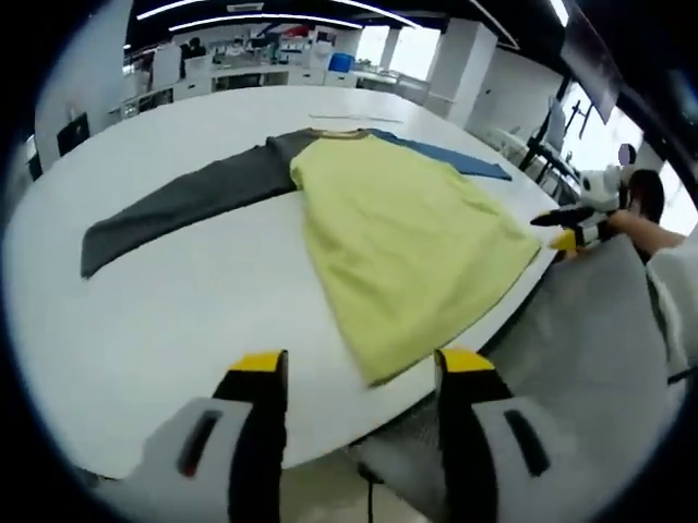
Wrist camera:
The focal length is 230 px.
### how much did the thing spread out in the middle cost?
i can't tell its price from a photo.

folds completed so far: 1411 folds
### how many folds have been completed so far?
1411 folds

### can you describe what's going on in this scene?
a long-sleeved shirt is laid out on a big white table, with the gripper's two yellow-tipped fingers in the foreground. someone on the right has an arm near another yellow-and-black gripper. behind them is a bright room with work counters, windows and strip lights on a dark ceiling.

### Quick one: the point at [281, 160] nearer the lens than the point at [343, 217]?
no

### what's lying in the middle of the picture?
it's a long-sleeved shirt with a yellow-green body, one dark grey sleeve and one blue sleeve.

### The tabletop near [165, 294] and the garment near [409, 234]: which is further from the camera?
My answer is the garment.

